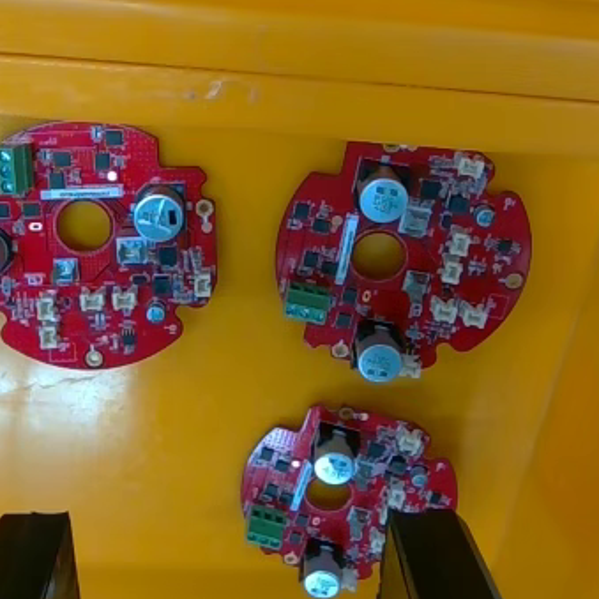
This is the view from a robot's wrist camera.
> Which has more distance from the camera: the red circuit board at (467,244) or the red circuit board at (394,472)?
the red circuit board at (394,472)
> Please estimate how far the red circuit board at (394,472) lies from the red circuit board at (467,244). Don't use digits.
eleven centimetres
